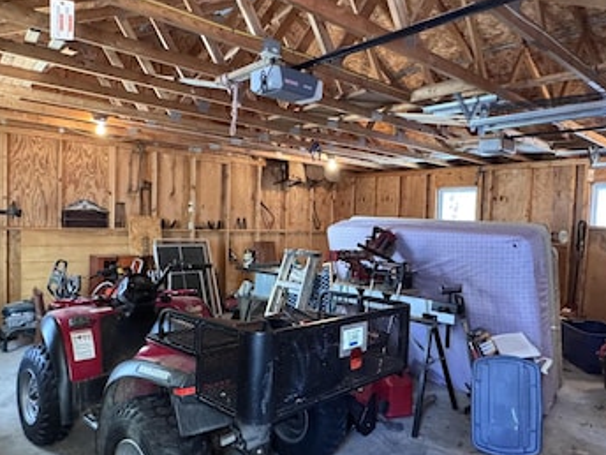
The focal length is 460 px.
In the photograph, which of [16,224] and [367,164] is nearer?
[16,224]

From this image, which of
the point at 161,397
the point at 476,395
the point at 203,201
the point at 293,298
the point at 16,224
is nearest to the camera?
the point at 161,397

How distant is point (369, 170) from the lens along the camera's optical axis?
890 cm

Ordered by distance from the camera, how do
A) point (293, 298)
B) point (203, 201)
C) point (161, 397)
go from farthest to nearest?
point (203, 201) > point (293, 298) > point (161, 397)

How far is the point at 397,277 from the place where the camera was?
353 centimetres

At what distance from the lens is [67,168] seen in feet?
19.8

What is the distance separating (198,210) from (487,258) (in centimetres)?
480

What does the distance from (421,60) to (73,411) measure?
3.08m

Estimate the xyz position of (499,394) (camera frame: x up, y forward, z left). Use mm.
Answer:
(-1139, 3070, -1346)

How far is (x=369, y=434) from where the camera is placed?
3145mm

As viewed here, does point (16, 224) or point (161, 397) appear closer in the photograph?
point (161, 397)

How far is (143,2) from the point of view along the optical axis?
2404mm

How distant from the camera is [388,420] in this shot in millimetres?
3420

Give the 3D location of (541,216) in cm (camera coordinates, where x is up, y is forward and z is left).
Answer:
(16, 671, -355)

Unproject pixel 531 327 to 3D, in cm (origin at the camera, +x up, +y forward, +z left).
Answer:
(-77, 348, -177)

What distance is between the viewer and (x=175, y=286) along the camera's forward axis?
20.4 feet

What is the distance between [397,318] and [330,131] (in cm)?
366

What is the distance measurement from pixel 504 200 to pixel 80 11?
20.5 ft

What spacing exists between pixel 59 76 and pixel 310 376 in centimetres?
336

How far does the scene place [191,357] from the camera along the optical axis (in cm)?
212

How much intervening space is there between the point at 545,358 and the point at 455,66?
7.36 ft

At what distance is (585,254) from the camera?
19.8ft

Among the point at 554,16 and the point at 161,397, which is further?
the point at 554,16
